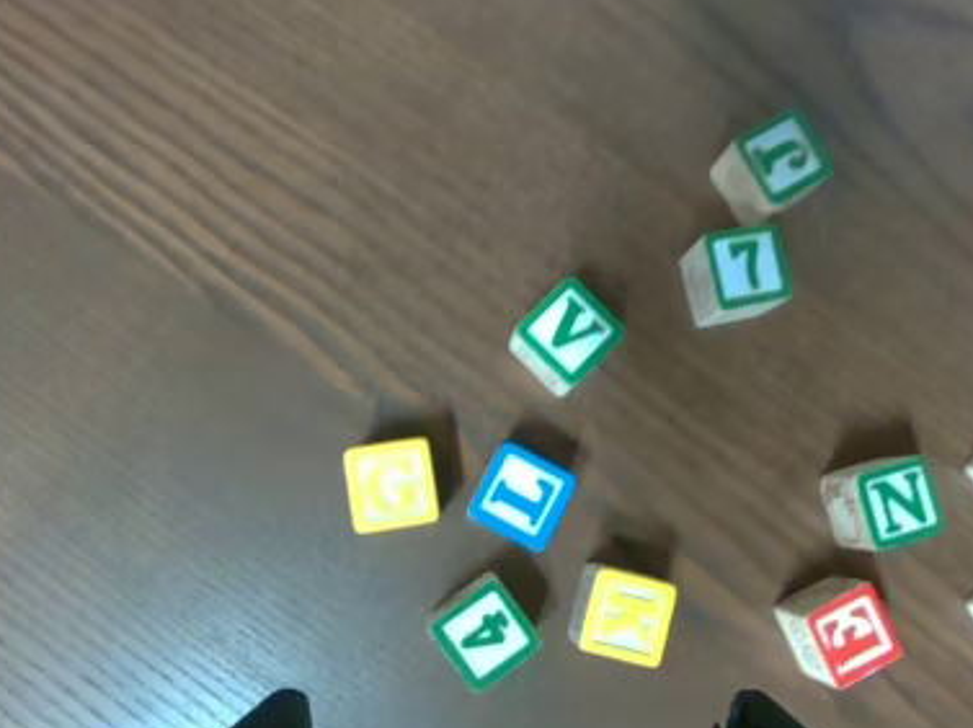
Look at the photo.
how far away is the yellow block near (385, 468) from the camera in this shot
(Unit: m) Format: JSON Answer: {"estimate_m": 0.297}
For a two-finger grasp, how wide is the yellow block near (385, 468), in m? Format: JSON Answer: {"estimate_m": 0.030}
